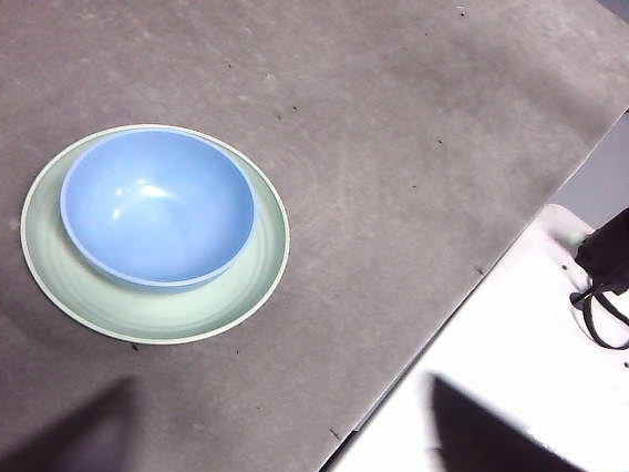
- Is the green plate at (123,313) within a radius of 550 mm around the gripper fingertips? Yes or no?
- Yes.
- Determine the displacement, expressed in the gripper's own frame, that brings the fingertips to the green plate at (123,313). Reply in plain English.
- Move the gripper 116 mm left, 88 mm down and 223 mm forward.
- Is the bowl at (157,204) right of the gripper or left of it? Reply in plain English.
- Pretty sure it's left.
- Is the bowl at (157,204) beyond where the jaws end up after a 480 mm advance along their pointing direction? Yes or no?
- No.
